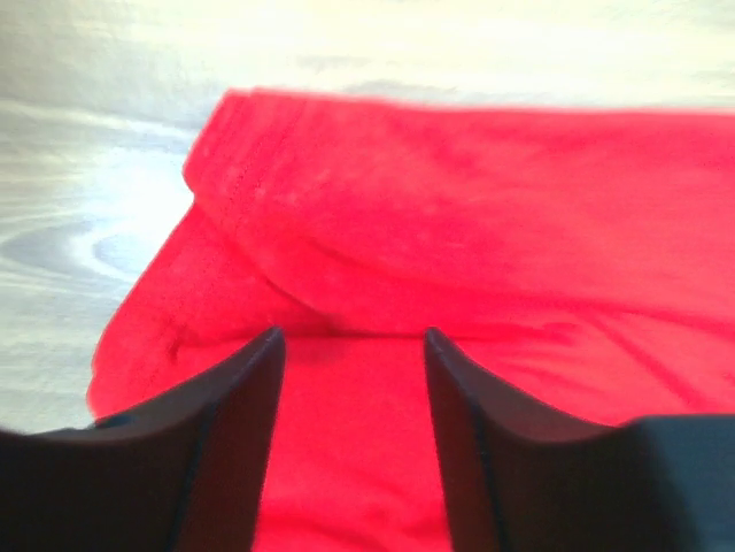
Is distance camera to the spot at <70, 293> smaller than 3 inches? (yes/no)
no
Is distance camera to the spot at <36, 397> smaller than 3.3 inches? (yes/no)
no
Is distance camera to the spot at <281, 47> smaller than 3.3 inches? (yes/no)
no
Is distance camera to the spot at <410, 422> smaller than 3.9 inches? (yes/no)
no
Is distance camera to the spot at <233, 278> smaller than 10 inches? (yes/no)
yes
